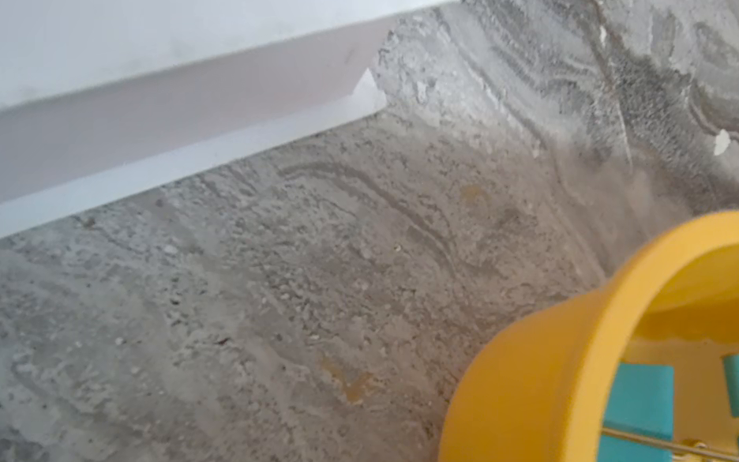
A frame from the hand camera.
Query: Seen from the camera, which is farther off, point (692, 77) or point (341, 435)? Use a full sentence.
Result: Of point (692, 77) and point (341, 435), the one sitting further away is point (692, 77).
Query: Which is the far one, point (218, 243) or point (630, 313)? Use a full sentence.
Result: Checking point (218, 243) against point (630, 313), the farther from the camera turns out to be point (218, 243).
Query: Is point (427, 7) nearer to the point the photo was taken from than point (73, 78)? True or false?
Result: False.
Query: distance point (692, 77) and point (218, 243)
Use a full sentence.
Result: Measured in 3D, the distance from point (692, 77) to point (218, 243) is 17.3 centimetres.
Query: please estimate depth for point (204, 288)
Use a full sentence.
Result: By my estimate, point (204, 288) is 11.8 centimetres from the camera.
